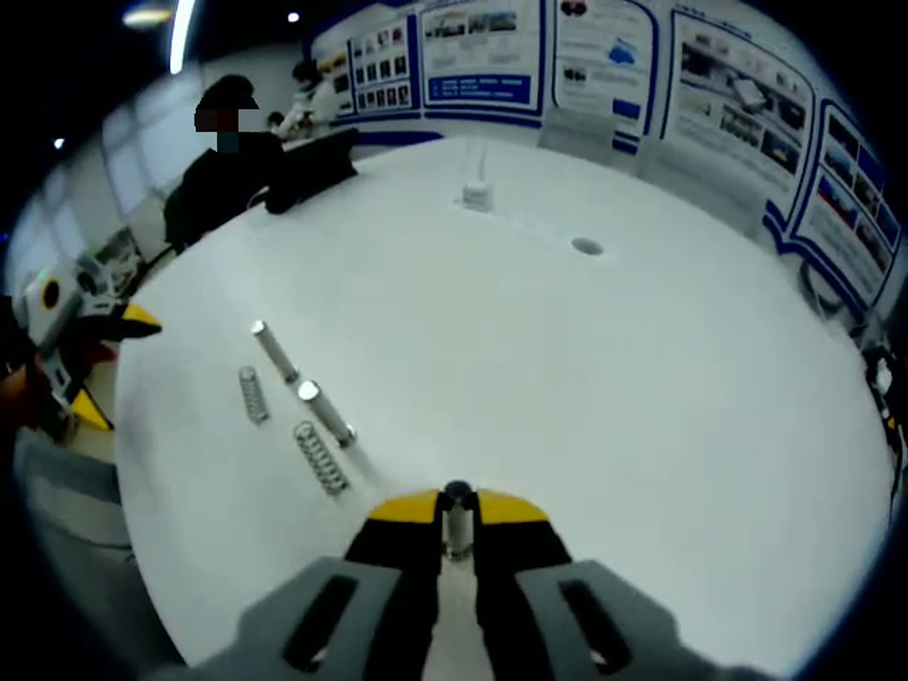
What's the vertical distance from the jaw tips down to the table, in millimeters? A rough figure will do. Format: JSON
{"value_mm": 37}
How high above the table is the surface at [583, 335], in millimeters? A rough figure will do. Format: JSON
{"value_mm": 0}
